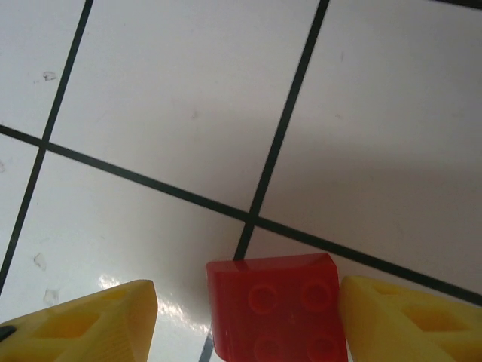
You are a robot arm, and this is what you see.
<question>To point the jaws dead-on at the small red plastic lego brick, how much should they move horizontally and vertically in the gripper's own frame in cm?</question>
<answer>Right by 0.9 cm, down by 0.3 cm.</answer>
